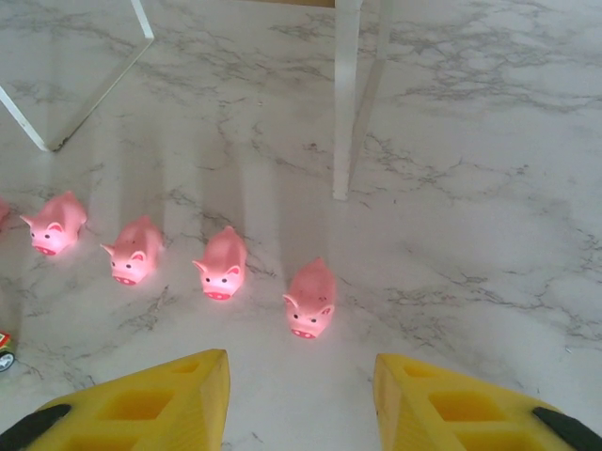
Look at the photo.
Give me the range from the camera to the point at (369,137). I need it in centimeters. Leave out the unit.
34.3
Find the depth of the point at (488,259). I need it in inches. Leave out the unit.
10.5
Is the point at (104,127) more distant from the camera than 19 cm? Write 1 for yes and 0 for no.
1
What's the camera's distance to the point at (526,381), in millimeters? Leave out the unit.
221
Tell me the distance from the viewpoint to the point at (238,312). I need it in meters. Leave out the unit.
0.255
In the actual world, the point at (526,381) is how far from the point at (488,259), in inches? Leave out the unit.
3.3
